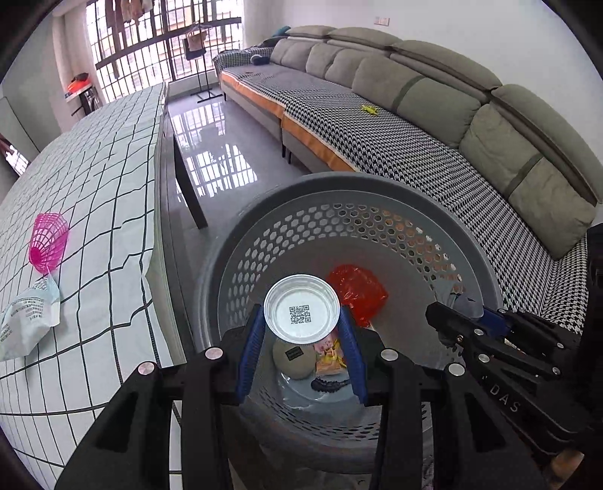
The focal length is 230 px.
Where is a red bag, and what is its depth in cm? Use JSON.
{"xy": [358, 290], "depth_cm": 29.4}
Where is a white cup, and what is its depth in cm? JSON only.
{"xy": [301, 309], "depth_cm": 12.6}
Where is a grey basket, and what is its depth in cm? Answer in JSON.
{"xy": [377, 185], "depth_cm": 22.9}
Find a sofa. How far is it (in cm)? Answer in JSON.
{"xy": [414, 151], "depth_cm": 76.6}
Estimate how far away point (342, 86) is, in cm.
126.5
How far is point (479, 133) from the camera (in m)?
0.720
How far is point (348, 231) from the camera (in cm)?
27.7
